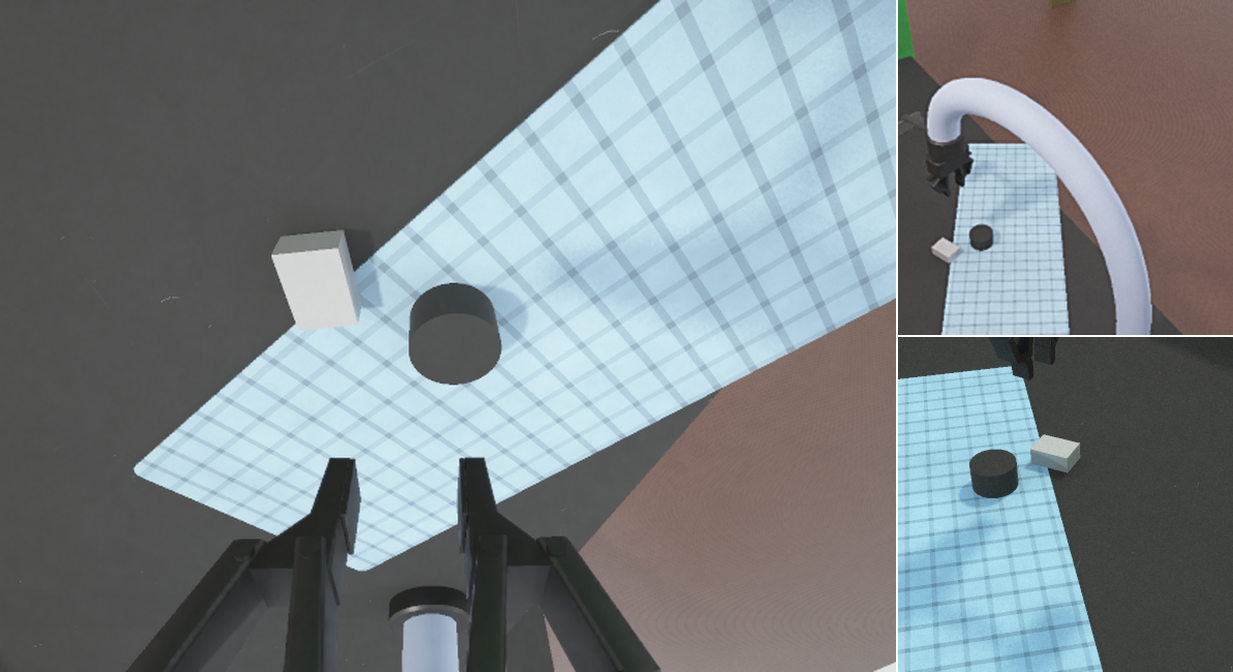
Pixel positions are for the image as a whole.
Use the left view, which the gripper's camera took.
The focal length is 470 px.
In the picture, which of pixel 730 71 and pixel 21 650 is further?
pixel 21 650

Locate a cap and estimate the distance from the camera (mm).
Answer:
[453,335], 253 mm

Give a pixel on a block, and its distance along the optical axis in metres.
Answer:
[318,279], 0.239 metres

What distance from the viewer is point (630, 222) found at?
0.250m

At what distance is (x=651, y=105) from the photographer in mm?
214

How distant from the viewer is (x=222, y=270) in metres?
0.258

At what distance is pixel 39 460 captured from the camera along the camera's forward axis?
13.75 inches

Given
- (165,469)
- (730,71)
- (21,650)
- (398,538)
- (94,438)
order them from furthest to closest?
1. (21,650)
2. (398,538)
3. (165,469)
4. (94,438)
5. (730,71)

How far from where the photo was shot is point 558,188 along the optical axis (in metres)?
0.236

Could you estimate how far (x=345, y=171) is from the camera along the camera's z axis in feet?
0.748

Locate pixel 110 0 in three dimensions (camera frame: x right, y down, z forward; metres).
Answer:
(-0.131, -0.130, 0.183)

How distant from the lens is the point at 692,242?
0.259m

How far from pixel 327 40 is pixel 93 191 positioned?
5.39 inches

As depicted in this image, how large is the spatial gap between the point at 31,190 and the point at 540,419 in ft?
1.046

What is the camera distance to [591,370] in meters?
0.315

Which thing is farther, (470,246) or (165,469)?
(165,469)

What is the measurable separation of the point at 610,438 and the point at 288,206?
278mm

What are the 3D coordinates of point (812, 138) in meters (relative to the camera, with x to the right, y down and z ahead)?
(0.175, -0.095, 0.227)
